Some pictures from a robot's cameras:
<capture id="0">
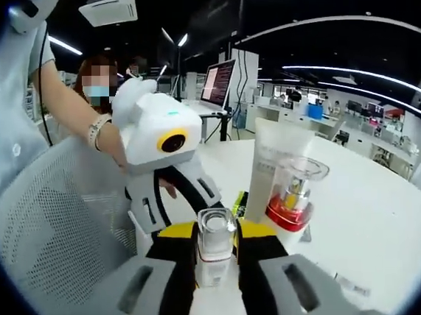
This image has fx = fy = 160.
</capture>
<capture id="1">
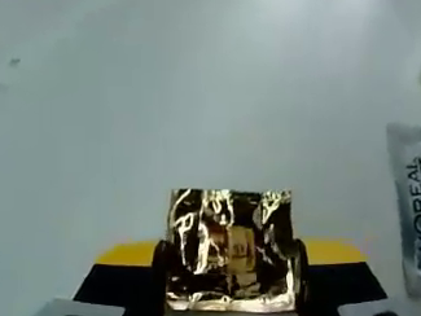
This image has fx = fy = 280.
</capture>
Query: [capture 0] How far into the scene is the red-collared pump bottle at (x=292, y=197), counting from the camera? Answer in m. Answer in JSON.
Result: {"estimate_m": 0.105}
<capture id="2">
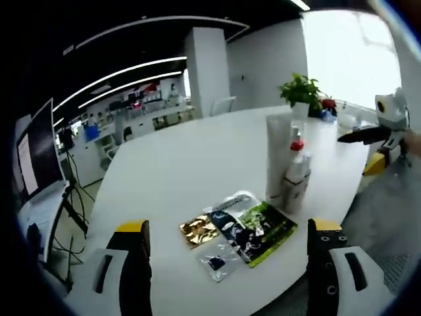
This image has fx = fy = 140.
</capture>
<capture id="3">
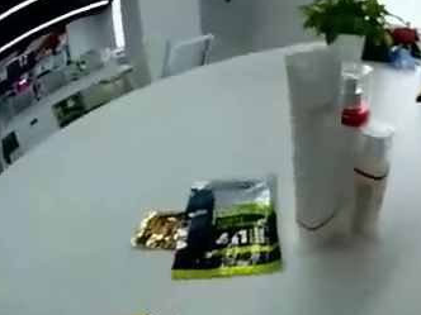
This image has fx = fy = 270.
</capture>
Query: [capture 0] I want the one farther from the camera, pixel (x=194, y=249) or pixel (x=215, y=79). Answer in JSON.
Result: {"estimate": "pixel (x=215, y=79)"}
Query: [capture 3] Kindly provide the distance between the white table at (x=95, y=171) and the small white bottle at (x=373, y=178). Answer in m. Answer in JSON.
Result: {"estimate_m": 0.497}
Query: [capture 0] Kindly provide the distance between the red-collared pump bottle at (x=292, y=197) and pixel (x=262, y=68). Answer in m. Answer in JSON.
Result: {"estimate_m": 6.080}
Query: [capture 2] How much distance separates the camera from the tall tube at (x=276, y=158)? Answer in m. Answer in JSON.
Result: {"estimate_m": 0.213}
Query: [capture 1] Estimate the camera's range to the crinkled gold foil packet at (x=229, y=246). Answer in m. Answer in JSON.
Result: {"estimate_m": 0.125}
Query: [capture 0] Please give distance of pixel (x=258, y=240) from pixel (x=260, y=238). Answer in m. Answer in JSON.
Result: {"estimate_m": 0.004}
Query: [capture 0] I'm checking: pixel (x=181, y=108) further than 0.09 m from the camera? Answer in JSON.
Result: {"estimate": true}
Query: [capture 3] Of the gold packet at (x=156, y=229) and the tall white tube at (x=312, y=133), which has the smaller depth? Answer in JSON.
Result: {"estimate": "tall white tube"}
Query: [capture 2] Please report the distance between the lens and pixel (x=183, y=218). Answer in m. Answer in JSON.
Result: {"estimate_m": 0.274}
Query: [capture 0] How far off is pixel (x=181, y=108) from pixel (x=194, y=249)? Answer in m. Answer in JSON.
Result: {"estimate_m": 0.107}
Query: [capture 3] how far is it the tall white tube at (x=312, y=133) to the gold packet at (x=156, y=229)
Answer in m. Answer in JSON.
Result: {"estimate_m": 0.229}
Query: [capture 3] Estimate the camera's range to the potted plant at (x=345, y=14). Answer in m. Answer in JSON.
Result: {"estimate_m": 0.822}
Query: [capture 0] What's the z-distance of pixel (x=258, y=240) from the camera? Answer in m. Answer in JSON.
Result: {"estimate_m": 0.076}
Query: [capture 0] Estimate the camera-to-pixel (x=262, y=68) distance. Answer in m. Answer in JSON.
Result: {"estimate_m": 4.858}
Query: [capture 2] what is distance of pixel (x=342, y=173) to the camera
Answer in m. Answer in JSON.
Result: {"estimate_m": 0.318}
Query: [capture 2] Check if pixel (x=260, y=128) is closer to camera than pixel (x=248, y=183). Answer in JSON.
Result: {"estimate": false}
